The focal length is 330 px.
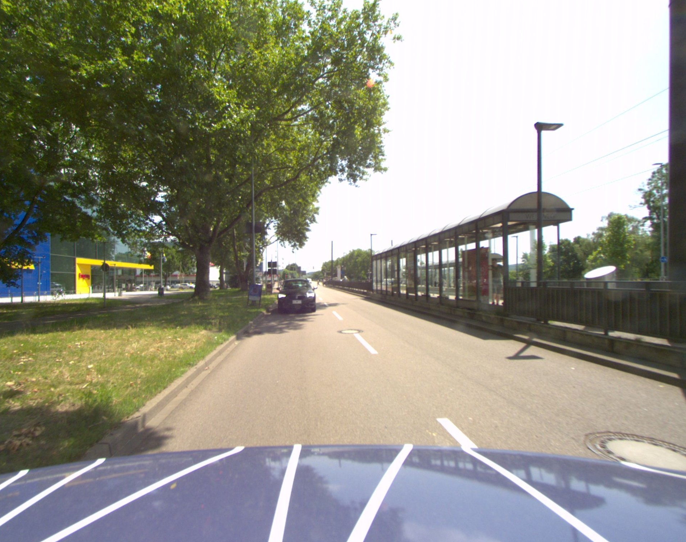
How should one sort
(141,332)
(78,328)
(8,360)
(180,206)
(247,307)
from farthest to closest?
(180,206) → (247,307) → (78,328) → (141,332) → (8,360)

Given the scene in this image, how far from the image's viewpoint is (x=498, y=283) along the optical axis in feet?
38.5

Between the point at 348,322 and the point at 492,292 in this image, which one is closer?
the point at 492,292

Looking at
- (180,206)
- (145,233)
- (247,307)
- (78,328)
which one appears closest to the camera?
(78,328)

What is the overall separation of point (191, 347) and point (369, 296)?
19.6 meters

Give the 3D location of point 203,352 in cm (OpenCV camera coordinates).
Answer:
(-303, 175, 664)

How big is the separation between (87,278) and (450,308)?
170ft

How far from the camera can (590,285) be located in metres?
7.33

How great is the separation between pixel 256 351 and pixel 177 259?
2893 inches

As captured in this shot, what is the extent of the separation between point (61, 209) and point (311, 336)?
2641 centimetres

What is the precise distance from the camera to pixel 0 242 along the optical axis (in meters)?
17.9

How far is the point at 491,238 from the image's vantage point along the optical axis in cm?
1226

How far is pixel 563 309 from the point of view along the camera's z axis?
24.3 feet

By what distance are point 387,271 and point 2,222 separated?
2476 cm

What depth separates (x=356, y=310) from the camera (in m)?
16.5

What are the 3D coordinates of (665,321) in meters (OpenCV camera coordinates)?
(4.70, 0.76, 5.58)

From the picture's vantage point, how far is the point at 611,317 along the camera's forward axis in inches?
250

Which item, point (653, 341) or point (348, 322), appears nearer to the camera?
point (653, 341)

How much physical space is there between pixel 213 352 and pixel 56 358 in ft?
9.69

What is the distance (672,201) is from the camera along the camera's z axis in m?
5.81

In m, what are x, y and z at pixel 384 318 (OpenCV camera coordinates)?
(1.49, 1.88, 13.19)

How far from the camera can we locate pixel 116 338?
25.7 ft

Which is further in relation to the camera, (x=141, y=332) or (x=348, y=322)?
(x=348, y=322)
